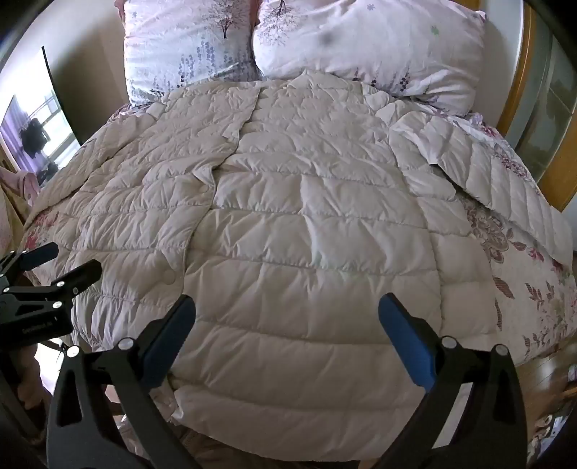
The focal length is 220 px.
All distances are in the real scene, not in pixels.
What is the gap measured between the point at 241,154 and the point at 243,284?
0.142 metres

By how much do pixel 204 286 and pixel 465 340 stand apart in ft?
0.620

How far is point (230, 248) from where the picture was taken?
0.501ft

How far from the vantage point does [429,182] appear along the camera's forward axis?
19.2 centimetres

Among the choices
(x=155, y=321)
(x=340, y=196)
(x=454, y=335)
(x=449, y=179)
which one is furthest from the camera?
(x=449, y=179)

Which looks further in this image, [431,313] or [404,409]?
[431,313]

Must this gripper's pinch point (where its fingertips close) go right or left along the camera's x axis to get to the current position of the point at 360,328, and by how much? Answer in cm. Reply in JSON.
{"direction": "right", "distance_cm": 4.2}

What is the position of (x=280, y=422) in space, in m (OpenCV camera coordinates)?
(-0.004, 0.102, 0.089)

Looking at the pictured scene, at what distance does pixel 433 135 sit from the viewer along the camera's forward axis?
23.5cm

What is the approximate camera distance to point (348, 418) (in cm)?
8.8

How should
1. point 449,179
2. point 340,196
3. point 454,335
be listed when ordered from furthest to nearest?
point 449,179
point 340,196
point 454,335

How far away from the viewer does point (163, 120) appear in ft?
1.046

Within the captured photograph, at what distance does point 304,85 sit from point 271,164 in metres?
0.253

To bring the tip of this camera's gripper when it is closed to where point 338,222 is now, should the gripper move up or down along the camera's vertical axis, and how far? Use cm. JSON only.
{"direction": "up", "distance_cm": 4.7}

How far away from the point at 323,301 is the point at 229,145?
200 mm

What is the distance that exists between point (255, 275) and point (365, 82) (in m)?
0.436

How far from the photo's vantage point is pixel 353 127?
260 millimetres

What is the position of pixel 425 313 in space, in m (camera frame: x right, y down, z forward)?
(0.091, 0.051, 0.120)

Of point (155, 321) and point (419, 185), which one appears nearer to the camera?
point (155, 321)

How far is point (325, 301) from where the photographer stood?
0.424 ft

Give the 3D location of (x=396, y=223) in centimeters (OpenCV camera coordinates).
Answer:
(8.5, -1.0, 16.0)

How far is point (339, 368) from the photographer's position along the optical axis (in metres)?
0.106

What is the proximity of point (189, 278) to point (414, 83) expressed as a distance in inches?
19.81

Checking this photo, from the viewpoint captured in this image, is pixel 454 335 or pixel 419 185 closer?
pixel 454 335

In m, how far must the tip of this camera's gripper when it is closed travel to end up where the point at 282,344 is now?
0.029

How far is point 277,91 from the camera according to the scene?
335 mm

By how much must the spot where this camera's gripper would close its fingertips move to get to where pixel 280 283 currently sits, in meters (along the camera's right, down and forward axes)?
(-0.006, -0.007, 0.008)
